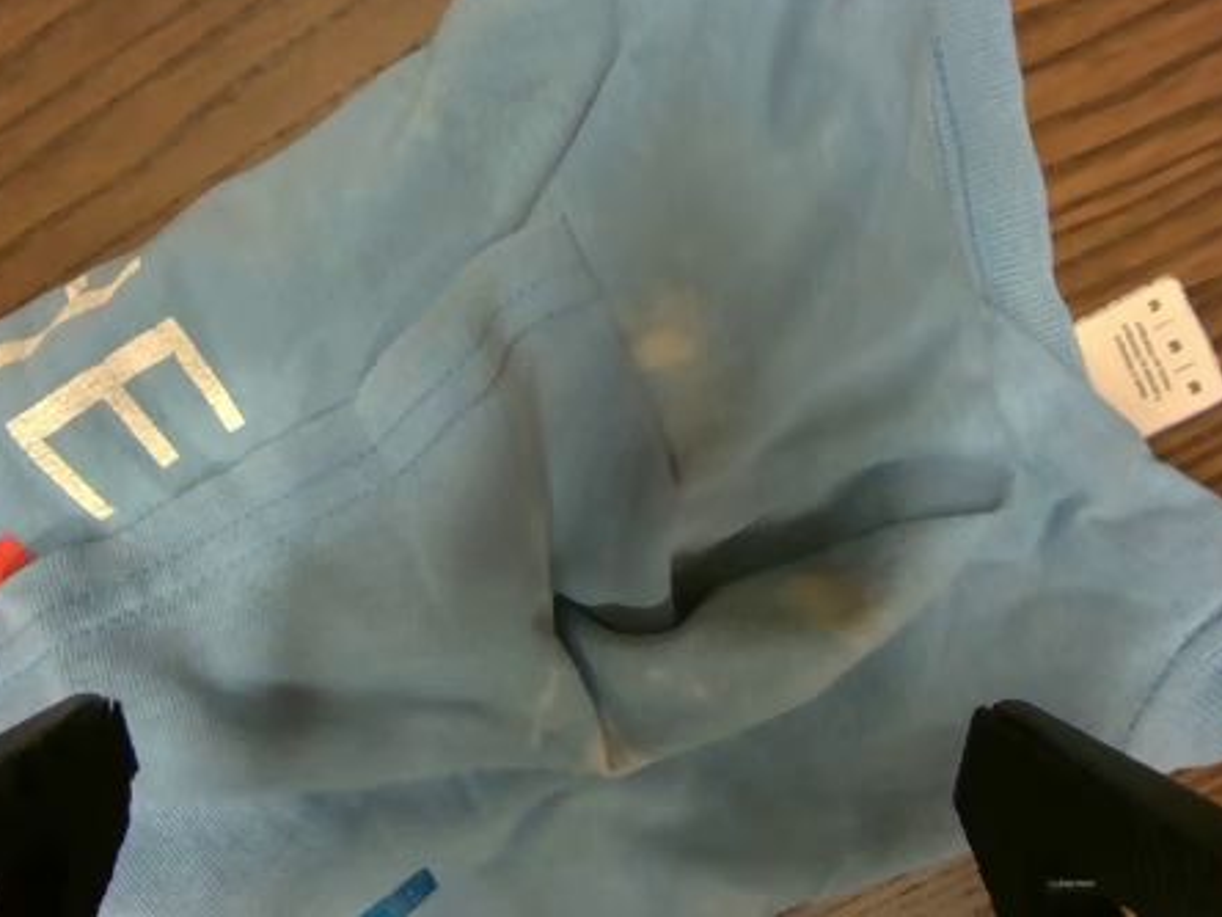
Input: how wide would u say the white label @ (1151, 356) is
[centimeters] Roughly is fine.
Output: 2 centimeters
